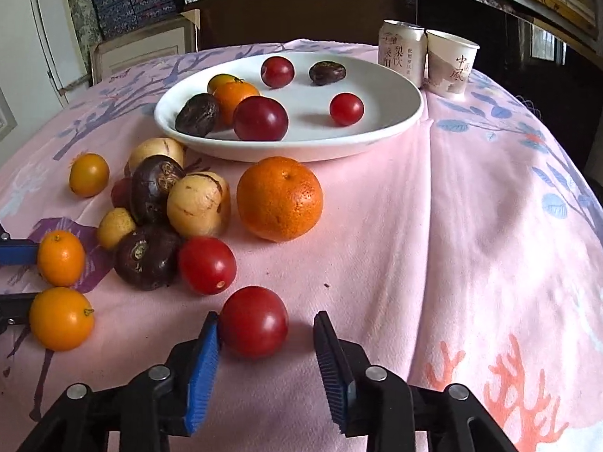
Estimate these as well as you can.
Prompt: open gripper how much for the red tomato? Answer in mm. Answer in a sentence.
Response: It's about 28 mm across.

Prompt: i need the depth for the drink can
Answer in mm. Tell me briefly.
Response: 255 mm, roughly.

